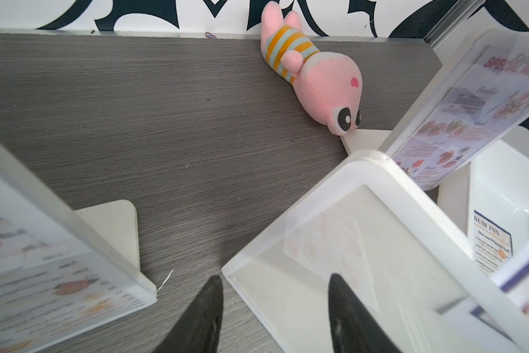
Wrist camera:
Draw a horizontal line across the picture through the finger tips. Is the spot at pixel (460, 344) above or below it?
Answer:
In the picture, the spot at pixel (460, 344) is below the finger tips.
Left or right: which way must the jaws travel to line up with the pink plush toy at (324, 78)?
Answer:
Looks like right.
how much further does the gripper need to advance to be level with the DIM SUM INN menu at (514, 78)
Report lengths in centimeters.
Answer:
Something like 15.8 cm.
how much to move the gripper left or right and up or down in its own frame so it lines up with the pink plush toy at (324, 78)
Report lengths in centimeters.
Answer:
The in-plane displacement from the gripper axis to the pink plush toy at (324, 78) amounts to 7.2 cm right and 5.6 cm up.
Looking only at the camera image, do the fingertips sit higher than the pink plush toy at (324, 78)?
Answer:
No.
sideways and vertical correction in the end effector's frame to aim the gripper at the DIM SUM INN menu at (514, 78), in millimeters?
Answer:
The gripper should go 235 mm right and 65 mm up.
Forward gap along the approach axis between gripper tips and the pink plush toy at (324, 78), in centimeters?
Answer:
24.8 cm more.
